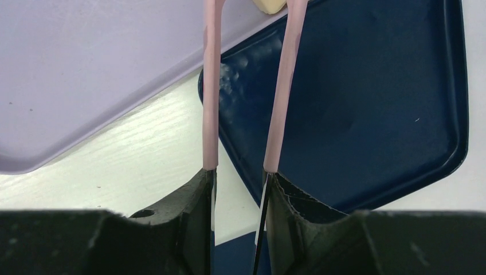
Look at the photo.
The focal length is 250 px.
Does the direction the gripper faces take it within 4.2 centimetres of the lilac tray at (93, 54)? Yes or no? Answer: no
What's the forward offset of the lilac tray from the fingertips along the tool axis? (in centimetres) No need to be exact. Write numbers in words. Answer: six centimetres
